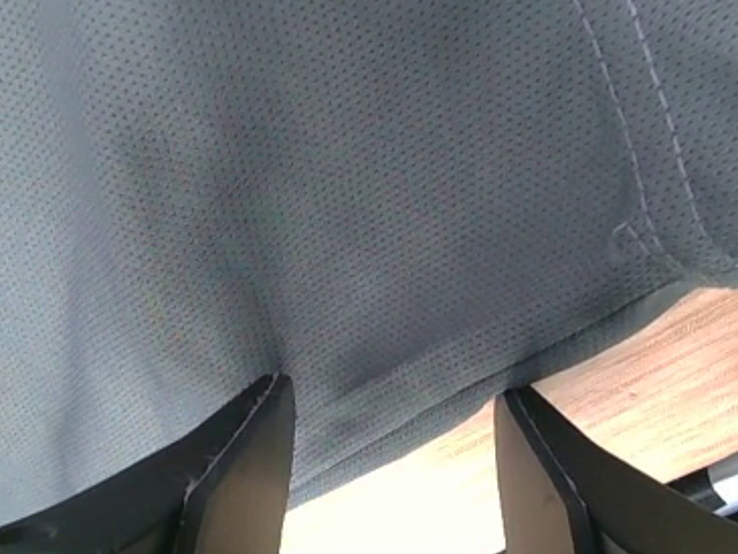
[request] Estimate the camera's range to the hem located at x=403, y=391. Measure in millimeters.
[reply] 145
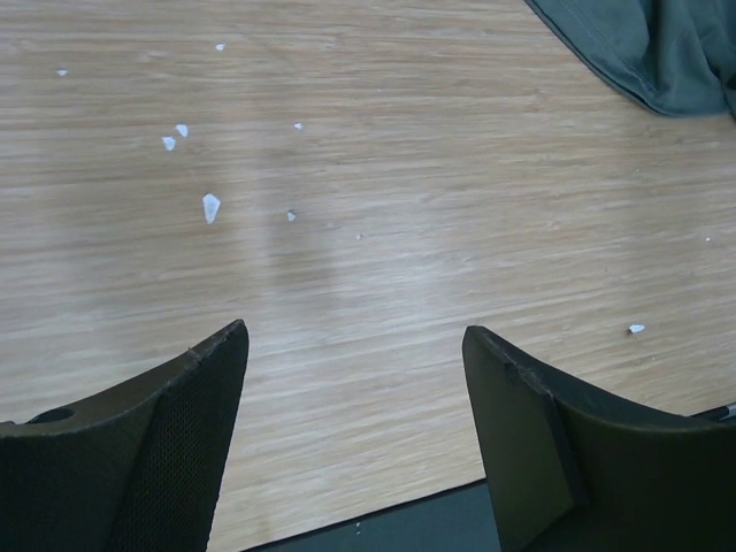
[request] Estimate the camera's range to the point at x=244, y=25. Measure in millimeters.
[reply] 255
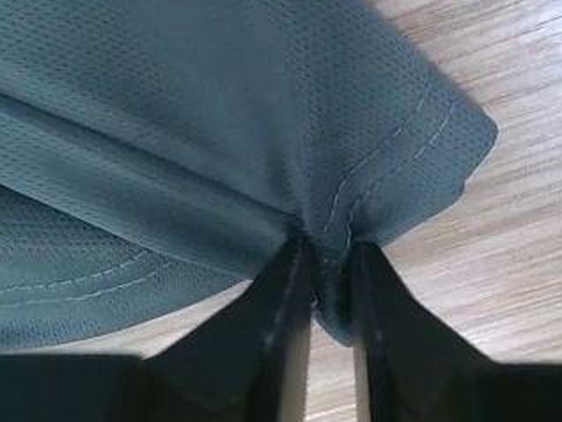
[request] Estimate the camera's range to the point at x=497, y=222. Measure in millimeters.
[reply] 144
